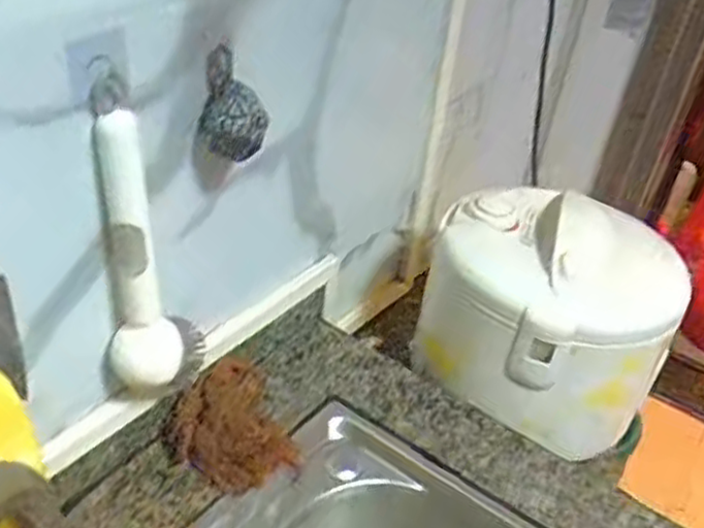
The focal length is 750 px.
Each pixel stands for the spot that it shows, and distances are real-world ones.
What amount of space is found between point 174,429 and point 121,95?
32.5 centimetres

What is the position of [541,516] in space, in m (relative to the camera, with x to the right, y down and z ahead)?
(0.176, 0.234, 0.695)

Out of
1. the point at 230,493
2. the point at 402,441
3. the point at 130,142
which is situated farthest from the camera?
the point at 402,441

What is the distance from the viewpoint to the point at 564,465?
0.75m

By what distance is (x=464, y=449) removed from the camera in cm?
74.5

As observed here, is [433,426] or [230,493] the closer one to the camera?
[230,493]

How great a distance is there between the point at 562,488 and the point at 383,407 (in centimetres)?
19.4

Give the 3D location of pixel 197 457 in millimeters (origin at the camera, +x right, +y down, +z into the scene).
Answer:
(-142, 178, 688)

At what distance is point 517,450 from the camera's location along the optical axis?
29.96 inches

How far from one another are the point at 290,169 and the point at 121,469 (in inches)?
13.18

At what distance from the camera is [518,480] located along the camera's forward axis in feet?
2.35

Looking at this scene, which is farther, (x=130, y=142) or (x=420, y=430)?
(x=420, y=430)

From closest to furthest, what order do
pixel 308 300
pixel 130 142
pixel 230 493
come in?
pixel 130 142
pixel 230 493
pixel 308 300

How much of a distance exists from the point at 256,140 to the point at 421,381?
14.45 inches

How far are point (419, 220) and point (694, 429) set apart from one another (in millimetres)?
1733

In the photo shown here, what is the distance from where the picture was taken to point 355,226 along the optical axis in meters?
1.12

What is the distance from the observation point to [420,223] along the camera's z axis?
3.589 ft

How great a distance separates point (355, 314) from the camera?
1042mm

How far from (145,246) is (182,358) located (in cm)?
11.0

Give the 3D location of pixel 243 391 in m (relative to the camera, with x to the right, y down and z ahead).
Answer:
(-0.108, 0.126, 0.740)

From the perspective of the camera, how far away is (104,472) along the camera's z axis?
662 millimetres

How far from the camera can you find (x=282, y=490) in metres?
0.69

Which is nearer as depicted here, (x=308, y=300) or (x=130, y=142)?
(x=130, y=142)
